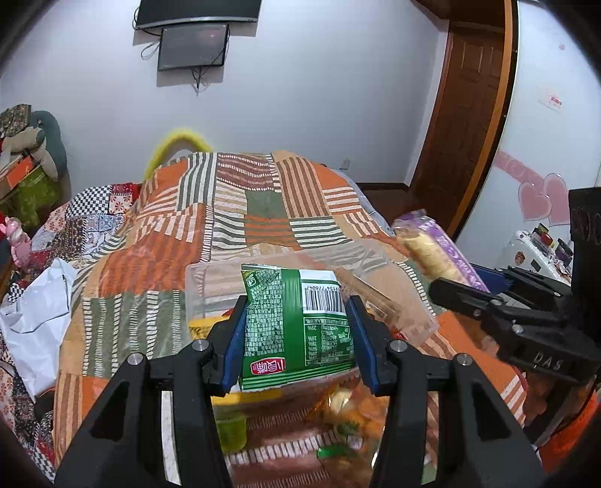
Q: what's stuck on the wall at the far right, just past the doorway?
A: Pink heart decorations
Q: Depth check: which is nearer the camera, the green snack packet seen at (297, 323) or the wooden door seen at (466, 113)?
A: the green snack packet
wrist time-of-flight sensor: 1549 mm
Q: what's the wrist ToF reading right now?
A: The wrist ToF sensor reads 1549 mm.
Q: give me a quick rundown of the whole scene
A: A gripper is holding a packet over a clear plastic bin on a bed with a patchwork cover, and another robot arm reaches in from the right. Two dark screens are mounted on the wall behind, with an open doorway to the right. Soft toys and patterned fabric are piled on the left.
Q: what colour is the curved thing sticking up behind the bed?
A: It's yellow.
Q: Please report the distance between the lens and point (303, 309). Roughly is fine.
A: 0.10 meters
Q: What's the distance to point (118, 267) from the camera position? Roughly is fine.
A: 0.28 meters
